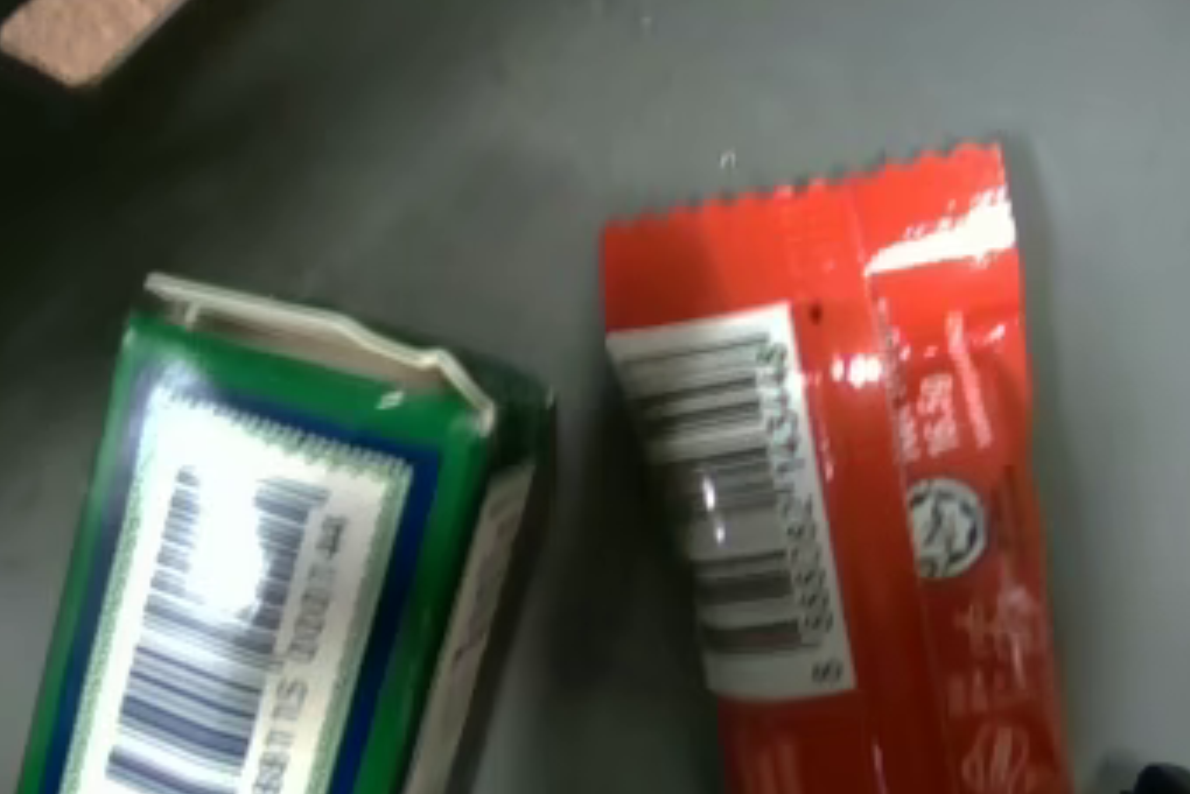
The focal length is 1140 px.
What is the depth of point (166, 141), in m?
0.10
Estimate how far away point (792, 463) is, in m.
0.10
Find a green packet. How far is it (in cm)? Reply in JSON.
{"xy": [313, 508], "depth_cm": 7.6}
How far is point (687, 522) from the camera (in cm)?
9.8
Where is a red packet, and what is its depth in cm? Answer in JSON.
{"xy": [810, 302], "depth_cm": 9.6}
